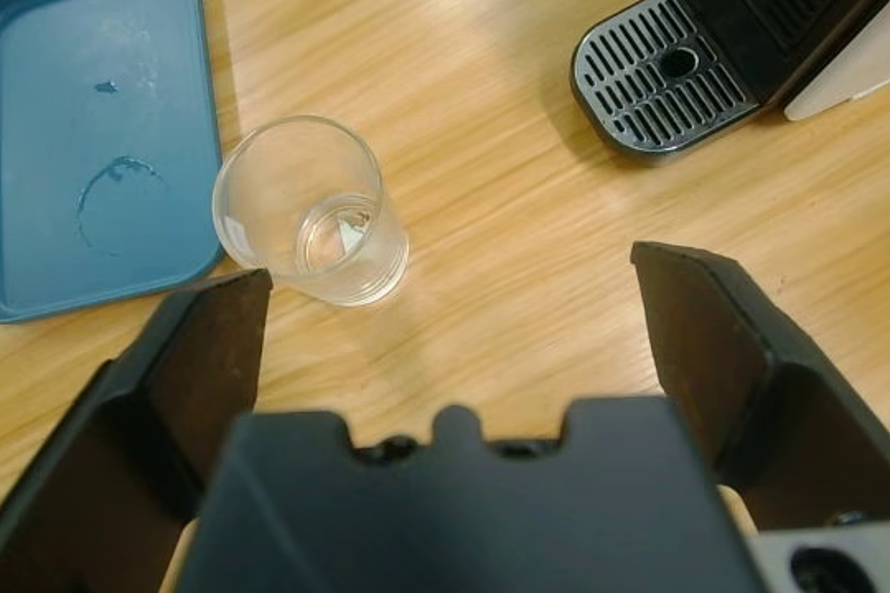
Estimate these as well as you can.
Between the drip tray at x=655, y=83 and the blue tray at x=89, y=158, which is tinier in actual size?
the drip tray
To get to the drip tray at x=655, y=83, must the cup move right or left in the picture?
right
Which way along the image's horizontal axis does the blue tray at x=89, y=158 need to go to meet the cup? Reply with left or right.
right
